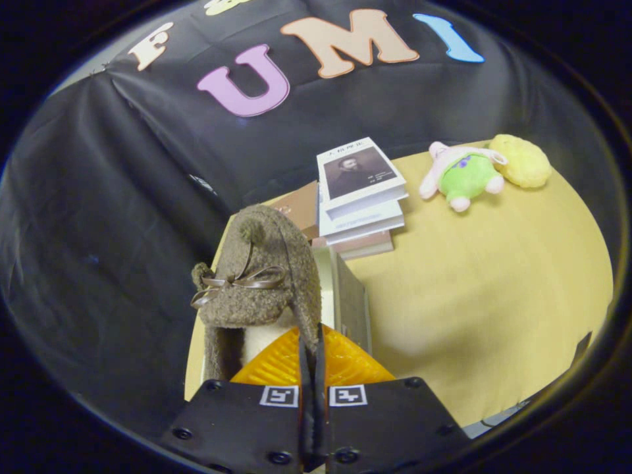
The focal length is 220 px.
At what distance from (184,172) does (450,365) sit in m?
1.147

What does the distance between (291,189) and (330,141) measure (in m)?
0.309

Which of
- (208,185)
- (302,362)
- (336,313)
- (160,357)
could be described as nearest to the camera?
(302,362)

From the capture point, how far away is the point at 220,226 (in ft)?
3.156

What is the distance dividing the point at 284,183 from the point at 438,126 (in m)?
0.689

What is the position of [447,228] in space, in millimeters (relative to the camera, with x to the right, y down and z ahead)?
(273, -22, 388)

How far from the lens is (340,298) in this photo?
22.8 cm

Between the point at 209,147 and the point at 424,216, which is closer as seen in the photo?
the point at 424,216

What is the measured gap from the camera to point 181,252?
73.6 cm

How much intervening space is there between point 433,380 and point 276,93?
96.2cm

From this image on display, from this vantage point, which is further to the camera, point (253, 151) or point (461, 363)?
point (253, 151)

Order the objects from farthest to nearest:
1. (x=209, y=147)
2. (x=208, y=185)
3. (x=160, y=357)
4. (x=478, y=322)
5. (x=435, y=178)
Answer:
(x=208, y=185)
(x=209, y=147)
(x=160, y=357)
(x=435, y=178)
(x=478, y=322)

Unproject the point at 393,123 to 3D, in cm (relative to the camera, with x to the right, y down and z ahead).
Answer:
(27.2, -46.3, 62.9)

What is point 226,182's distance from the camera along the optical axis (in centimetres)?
90.6

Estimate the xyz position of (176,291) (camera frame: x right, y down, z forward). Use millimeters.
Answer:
(-523, 228, 666)

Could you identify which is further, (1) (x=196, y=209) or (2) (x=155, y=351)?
(1) (x=196, y=209)

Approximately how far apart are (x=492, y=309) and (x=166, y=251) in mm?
963

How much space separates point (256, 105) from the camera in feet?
2.040

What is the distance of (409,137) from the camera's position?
2.179 feet

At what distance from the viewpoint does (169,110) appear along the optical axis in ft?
1.901

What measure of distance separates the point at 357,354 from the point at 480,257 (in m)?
0.360

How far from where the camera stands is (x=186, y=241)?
774 millimetres

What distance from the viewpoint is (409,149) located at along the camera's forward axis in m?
0.703
